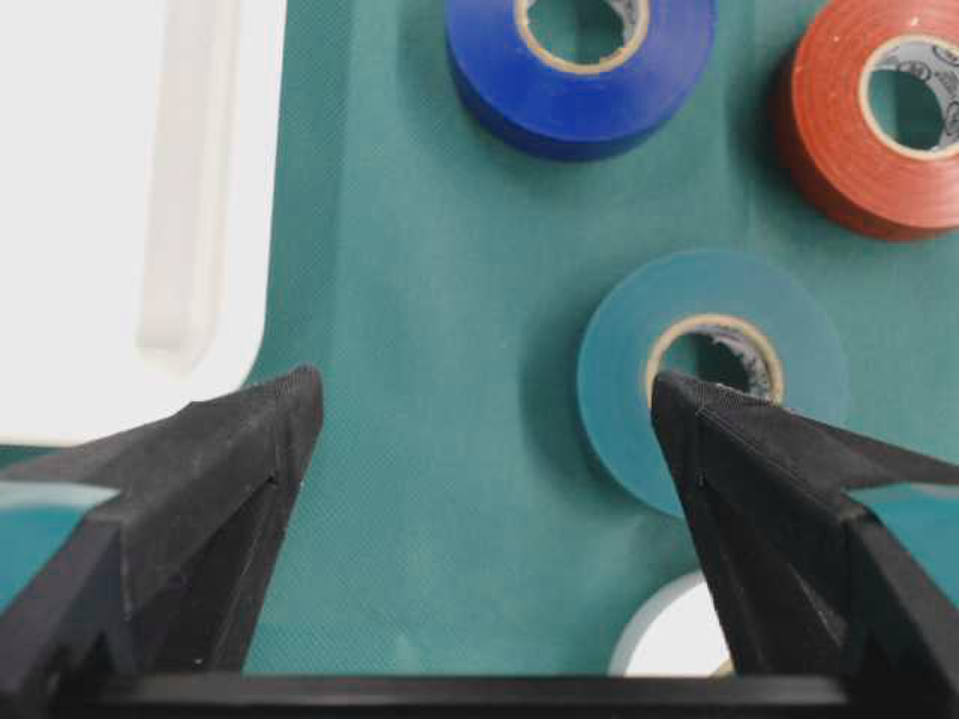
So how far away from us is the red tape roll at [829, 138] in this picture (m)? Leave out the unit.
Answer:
0.262
